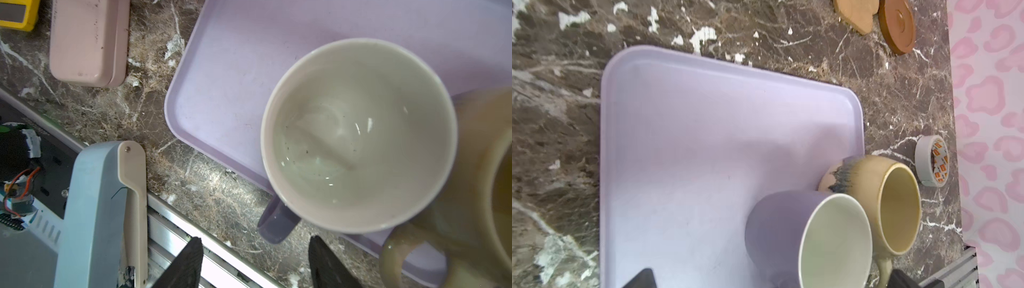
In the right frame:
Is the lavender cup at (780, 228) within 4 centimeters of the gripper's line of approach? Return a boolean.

false

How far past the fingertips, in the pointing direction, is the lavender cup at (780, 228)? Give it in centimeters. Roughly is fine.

8 centimeters

